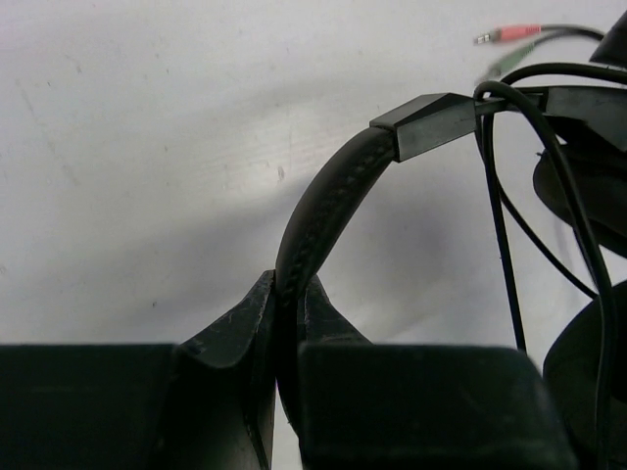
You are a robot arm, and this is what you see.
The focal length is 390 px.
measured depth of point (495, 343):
27.6 cm
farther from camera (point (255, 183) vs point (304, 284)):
Point (255, 183)
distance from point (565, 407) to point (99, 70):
28.4 cm
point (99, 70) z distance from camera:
21.8 cm
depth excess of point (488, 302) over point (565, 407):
12.1 cm
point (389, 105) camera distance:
25.1 cm
